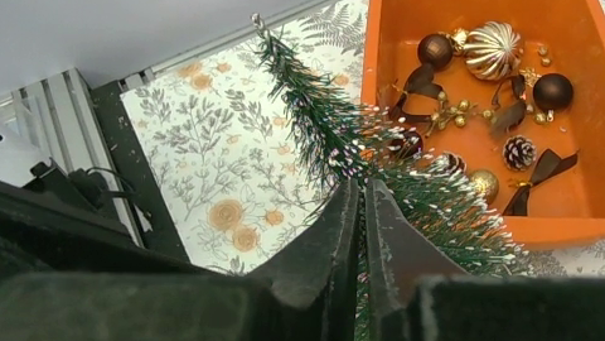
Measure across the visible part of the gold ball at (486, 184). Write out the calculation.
Real span: about 3.3 cm
Endpoints: (473, 172), (496, 194)
Apparent span = sqrt((496 - 473)^2 + (194 - 172)^2) = 32 px
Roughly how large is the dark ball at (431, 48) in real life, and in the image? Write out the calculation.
Real span: about 4.7 cm
Endpoints: (420, 42), (451, 58)
Apparent span = sqrt((451 - 420)^2 + (58 - 42)^2) = 35 px
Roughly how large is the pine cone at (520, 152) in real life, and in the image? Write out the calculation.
Real span: about 3.6 cm
Endpoints: (503, 152), (536, 152)
Apparent span = 536 - 503 = 33 px
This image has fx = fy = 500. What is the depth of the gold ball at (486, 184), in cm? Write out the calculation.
Distance = focal length * real span / apparent span = 500 * 3.3 / 32 = 51.6 cm
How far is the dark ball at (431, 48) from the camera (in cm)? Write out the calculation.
Distance = focal length * real span / apparent span = 500 * 4.7 / 35 = 67.1 cm
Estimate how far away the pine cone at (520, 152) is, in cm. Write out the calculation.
Distance = focal length * real span / apparent span = 500 * 3.6 / 33 = 54.5 cm
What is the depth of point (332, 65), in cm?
70.4
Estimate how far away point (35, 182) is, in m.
0.41
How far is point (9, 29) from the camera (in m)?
0.63
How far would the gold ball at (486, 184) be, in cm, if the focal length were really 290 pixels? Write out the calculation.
Distance = focal length * real span / apparent span = 290 * 3.3 / 32 = 29.9 cm
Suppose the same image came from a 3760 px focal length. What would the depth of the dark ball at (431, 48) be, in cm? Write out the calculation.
Distance = focal length * real span / apparent span = 3760 * 4.7 / 35 = 504.9 cm
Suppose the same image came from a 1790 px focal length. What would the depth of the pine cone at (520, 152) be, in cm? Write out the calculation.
Distance = focal length * real span / apparent span = 1790 * 3.6 / 33 = 195.3 cm
